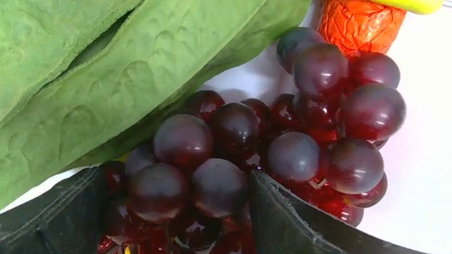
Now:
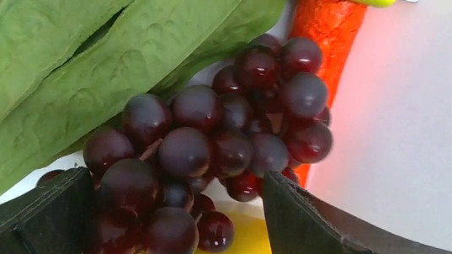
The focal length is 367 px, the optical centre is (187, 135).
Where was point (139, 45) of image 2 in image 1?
[146, 56]
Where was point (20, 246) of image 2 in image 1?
on the gripper
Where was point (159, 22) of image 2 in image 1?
[170, 29]
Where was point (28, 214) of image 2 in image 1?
on the gripper
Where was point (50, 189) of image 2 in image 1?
on the gripper
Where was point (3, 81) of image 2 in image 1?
out of view
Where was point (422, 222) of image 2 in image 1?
out of view
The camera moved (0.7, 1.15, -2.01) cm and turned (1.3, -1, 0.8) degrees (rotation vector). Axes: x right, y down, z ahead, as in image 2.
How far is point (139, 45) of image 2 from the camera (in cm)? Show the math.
Same point in image 1: (146, 56)
Lens distortion: small
Corrected for the turn = (146, 56) rotated by (-1.3, 1, -0.8) degrees = (152, 65)
Disparity in y = 65 − 45 = 20 px
Pixels from centre = 65 − 135 = -70 px
Depth = (focal length × move down − pixels from centre × move ahead) / disparity = (367 × 1.15 − (-70) × (-2.01)) / 20 = (422.05 − 140.7) / 20 = 281.35 / 20 = 14.1 cm
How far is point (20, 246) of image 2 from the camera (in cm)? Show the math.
Same point in image 1: it moves with the camera, so can't triangulate
Estimated depth ≈ 8.8 cm
